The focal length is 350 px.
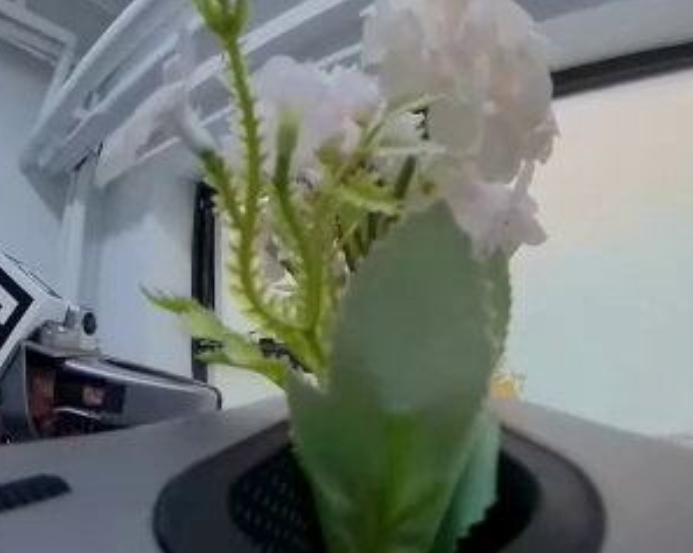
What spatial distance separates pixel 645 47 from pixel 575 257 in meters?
0.726

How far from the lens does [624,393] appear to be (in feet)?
2.846

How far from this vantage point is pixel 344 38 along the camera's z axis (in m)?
1.048

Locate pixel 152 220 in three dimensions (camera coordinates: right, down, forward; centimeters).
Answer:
(-94.5, -24.7, 160.9)

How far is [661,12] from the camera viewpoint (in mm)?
568

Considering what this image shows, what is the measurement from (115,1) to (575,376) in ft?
10.674

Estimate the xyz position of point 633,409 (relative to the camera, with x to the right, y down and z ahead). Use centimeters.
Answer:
(83.3, 43.2, 84.9)

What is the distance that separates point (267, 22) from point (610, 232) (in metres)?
1.259

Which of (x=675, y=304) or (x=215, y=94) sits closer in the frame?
(x=675, y=304)

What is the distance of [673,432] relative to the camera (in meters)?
0.772

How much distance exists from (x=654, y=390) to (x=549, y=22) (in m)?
1.099

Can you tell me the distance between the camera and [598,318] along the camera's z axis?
91.7 centimetres

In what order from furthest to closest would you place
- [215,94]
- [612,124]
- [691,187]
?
[215,94] → [612,124] → [691,187]

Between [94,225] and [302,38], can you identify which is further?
[94,225]

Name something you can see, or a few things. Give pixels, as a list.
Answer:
- green leaf [397, 397]

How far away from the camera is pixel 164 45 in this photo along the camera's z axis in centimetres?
104.2

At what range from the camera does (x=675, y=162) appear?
773 millimetres

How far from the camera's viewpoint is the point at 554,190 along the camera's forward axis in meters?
0.991
